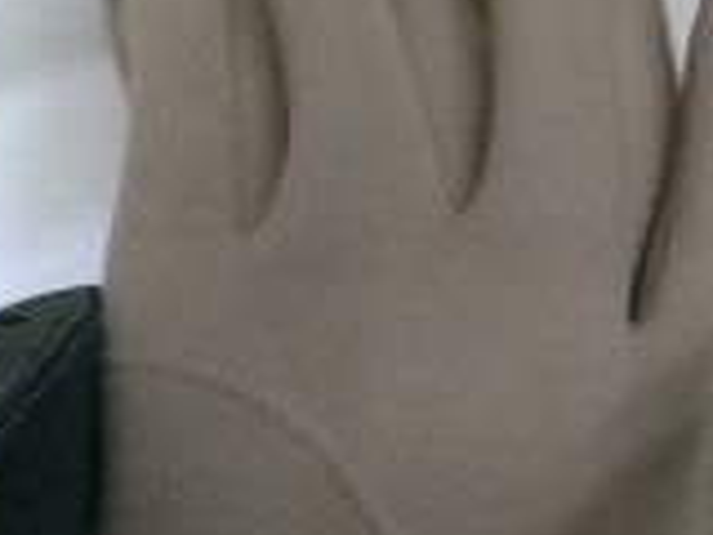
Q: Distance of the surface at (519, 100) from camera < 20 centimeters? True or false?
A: True
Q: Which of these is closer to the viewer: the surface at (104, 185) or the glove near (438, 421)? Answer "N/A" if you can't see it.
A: The glove near (438, 421)
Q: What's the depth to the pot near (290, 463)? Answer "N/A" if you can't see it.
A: N/A
